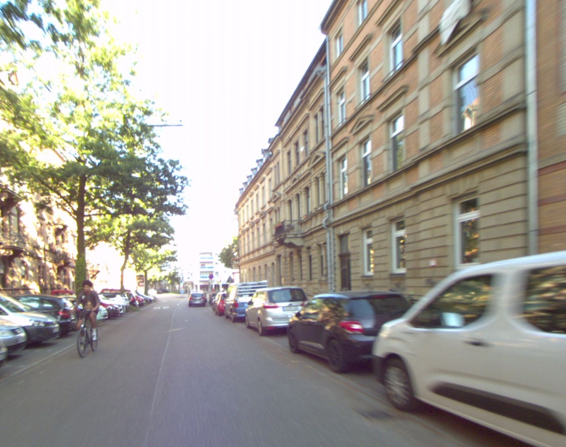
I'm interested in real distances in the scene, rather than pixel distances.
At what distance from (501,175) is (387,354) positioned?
25.6 feet

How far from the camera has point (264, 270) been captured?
127ft

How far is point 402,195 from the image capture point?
51.9 ft

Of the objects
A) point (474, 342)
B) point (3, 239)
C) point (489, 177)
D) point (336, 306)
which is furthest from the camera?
point (3, 239)

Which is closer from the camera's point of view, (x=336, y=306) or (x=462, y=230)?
(x=336, y=306)

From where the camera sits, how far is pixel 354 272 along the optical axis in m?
19.4

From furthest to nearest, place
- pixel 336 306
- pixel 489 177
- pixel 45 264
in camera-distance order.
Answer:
1. pixel 45 264
2. pixel 489 177
3. pixel 336 306

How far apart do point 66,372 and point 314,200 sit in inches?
736

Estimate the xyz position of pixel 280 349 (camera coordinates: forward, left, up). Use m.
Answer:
(10.93, 0.10, -3.49)

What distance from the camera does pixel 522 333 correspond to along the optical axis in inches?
141

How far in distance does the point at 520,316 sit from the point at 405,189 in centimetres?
1248

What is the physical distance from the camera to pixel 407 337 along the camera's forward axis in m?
5.01

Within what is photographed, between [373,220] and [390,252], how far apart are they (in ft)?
5.86

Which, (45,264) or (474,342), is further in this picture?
(45,264)

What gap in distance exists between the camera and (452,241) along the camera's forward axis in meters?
13.0

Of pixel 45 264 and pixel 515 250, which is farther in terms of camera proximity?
pixel 45 264

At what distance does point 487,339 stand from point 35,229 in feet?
111

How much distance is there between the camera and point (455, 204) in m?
13.2

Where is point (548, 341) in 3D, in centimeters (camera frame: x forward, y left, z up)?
(344, -194, -93)

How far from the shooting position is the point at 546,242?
1033 cm

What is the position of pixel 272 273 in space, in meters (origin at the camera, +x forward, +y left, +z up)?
(35.48, 1.12, -4.41)

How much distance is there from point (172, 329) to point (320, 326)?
10617mm

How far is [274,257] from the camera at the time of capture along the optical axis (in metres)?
34.8
